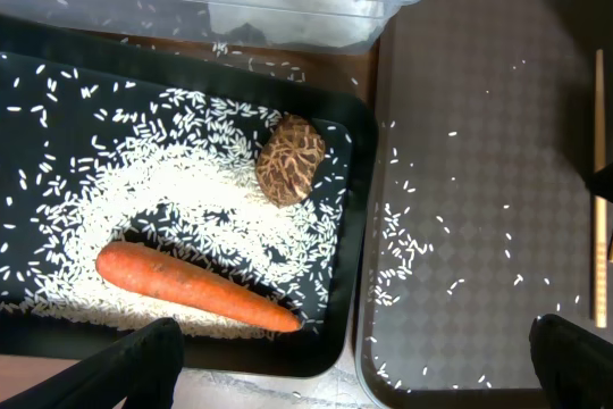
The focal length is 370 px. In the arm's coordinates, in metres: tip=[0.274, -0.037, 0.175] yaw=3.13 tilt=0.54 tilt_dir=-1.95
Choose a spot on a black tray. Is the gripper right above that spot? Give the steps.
Black tray: pixel (15, 68)
Where the gripper would land: (304, 262)
Offset right in the image ≈ -0.192 m
Offset up in the image ≈ 0.129 m
Image right, in the arm's axes = (cos(yaw), sin(yaw)) = (cos(3.13), sin(3.13)) = (-1.000, 0.012)
Image up, in the arm's axes = (-sin(yaw), cos(yaw)) = (-0.012, -1.000)
Move = offset right · image right + offset up · image up = -0.192 · (-1.000, 0.012) + 0.129 · (-0.012, -1.000) = (0.190, -0.131) m
New position = tip + move = (0.274, -0.037) + (0.190, -0.131) = (0.464, -0.168) m
Length of the move = √(0.190² + (-0.131)²) = 0.231 m
Lined up (within 0.02 m)? 0.231 ≥ 0.02, so no
